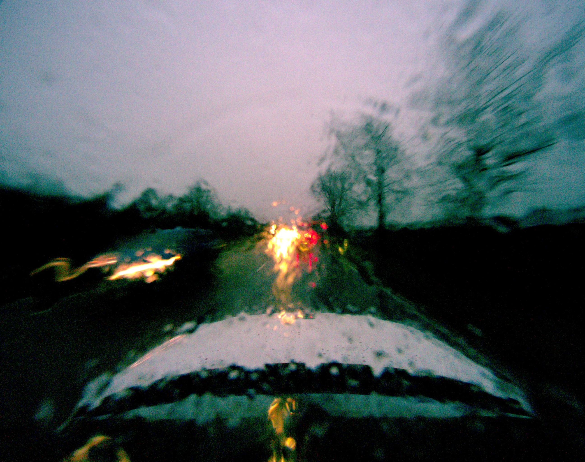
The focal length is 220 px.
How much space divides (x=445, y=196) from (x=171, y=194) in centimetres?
2131

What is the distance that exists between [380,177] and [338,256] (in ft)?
18.3

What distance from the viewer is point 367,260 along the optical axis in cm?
1085

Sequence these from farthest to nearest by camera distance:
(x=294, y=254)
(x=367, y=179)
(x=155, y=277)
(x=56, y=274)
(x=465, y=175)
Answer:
(x=294, y=254) > (x=367, y=179) > (x=465, y=175) > (x=56, y=274) > (x=155, y=277)

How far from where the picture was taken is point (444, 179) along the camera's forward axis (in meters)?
10.6

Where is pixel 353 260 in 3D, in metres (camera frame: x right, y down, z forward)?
(2.89, 1.57, 11.11)

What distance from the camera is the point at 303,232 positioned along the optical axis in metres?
18.9

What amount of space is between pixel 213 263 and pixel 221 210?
80.3 feet

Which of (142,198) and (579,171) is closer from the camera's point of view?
(579,171)

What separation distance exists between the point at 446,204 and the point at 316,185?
22800mm

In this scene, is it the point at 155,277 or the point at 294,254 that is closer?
the point at 155,277

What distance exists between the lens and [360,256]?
13.3 metres

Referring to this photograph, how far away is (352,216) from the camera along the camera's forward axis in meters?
28.0

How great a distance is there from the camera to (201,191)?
28.1m

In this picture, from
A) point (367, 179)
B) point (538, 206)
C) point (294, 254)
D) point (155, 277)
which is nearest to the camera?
point (155, 277)

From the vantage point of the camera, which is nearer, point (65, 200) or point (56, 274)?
point (56, 274)

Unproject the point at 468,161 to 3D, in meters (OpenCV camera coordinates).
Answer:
(6.11, -2.39, 7.76)

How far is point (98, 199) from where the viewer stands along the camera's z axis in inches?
554

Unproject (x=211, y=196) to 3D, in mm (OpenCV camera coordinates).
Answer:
(-11735, -4492, 30307)

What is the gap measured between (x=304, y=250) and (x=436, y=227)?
10443 mm

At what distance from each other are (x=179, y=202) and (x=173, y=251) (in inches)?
716

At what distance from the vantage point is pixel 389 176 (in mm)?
12925

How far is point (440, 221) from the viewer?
952 centimetres
